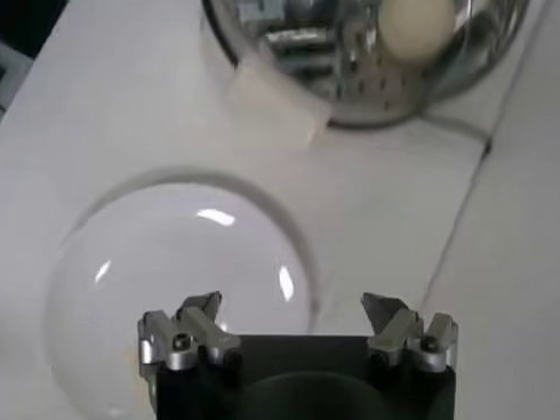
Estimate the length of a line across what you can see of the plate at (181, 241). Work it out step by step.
Physical size: about 31.1 cm
Opposite edges: (47, 355), (280, 229)
Apparent size = sqrt((280 - 47)^2 + (355 - 229)^2) = 265 px
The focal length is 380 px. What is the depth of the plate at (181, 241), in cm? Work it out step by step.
Distance = focal length * physical size / apparent size = 380 * 31.1 / 265 = 44.6 cm
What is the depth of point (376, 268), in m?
0.523
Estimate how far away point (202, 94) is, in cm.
48.4
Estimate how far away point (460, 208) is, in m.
0.549
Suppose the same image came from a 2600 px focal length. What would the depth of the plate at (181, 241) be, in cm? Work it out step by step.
Distance = focal length * physical size / apparent size = 2600 * 31.1 / 265 = 305.1 cm
